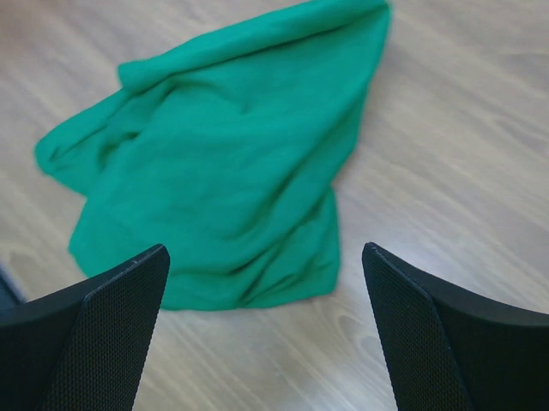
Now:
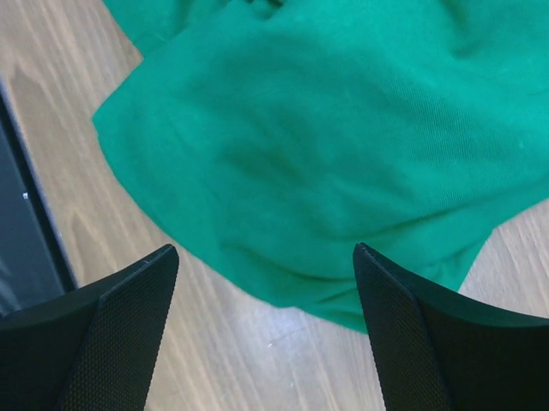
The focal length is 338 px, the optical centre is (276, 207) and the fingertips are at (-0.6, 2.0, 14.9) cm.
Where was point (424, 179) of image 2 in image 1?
[255, 175]
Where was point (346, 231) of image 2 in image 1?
[237, 228]
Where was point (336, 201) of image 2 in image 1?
[221, 212]
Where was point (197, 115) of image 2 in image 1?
[125, 205]
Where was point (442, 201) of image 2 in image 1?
[272, 181]
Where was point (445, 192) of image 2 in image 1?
[270, 175]
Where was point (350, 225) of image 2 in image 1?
[237, 223]
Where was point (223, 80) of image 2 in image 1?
[129, 179]
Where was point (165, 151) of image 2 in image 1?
[115, 239]
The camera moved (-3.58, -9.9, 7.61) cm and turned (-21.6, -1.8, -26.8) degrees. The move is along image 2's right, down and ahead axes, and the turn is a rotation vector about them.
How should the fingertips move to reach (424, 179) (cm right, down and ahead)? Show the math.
Same point in image 1: (255, 175)
Lens distortion: small
With the camera's turn undone = (255, 175) rotated by (21.6, 1.8, 26.8) degrees = (314, 35)
Shift in y = 35 − 179 = -144 px
Pixels from centre = 35 − 207 = -172 px
Depth = (focal length × move down − pixels from centre × move ahead) ÷ shift = (338 × (-9.9) − (-172) × 7.61) ÷ (-144) = (-3346.2 − (-1308.92)) ÷ (-144) = -2037.28 ÷ (-144) = 14.1 cm
Right of the camera = (x − centre x) × depth ÷ focal length = (424 − 276) × 14.1 ÷ 338 = 6.2 cm
Down from the camera = (y − centre y) × depth ÷ focal length = (179 − 207) × 14.1 ÷ 338 = -1.2 cm
From the fingertips = (right, down, depth) − fingertips = (6.2, -1.2, 14.1) − (-0.6, 2.0, 14.9) = (6.8, -3.2, -0.8) cm
Between the fingers? no
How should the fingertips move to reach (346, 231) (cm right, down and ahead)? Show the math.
Same point in image 1: (237, 228)
Lens distortion: small
With the camera's turn undone = (237, 228) rotated by (21.6, 1.8, 26.8) degrees = (271, 83)
Shift in y = 83 − 231 = -148 px
Pixels from centre = 83 − 207 = -124 px
Depth = (focal length × move down − pixels from centre × move ahead) ÷ shift = (338 × (-9.9) − (-124) × 7.61) ÷ (-148) = (-3346.2 − (-943.64)) ÷ (-148) = -2402.56 ÷ (-148) = 16.2 cm
Right of the camera = (x − centre x) × depth ÷ focal length = (346 − 276) × 16.2 ÷ 338 = 3.4 cm
Down from the camera = (y − centre y) × depth ÷ focal length = (231 − 207) × 16.2 ÷ 338 = 1.2 cm
From the fingertips = (right, down, depth) − fingertips = (3.4, 1.2, 16.2) − (-0.6, 2.0, 14.9) = (4.0, -0.8, 1.3) cm
Between the fingers? maybe
